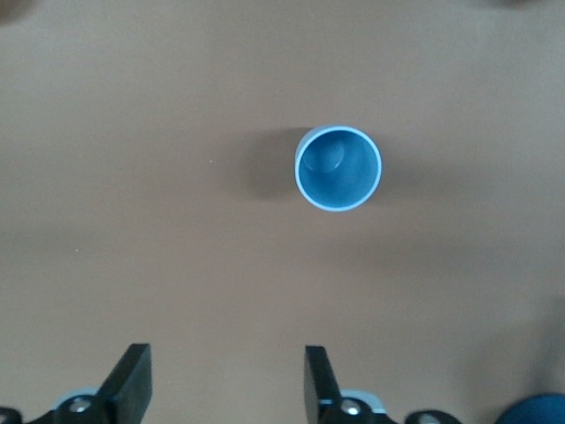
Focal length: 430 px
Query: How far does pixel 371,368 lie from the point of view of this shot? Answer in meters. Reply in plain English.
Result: Pixel 371,368 lies at roughly 0.58 meters from the camera.
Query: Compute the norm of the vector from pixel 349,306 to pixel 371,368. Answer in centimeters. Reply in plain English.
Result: The direct distance between pixel 349,306 and pixel 371,368 works out to 10 centimeters.
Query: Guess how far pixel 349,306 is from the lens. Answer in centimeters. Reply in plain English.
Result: Pixel 349,306 lies at roughly 55 centimeters from the camera.
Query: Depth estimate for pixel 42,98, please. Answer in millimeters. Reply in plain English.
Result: Looking through the camera, pixel 42,98 is about 459 millimeters away.
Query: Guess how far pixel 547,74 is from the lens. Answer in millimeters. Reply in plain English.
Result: Along the camera's viewing axis, pixel 547,74 is 480 millimeters out.
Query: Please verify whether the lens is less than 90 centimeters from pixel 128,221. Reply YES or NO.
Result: YES
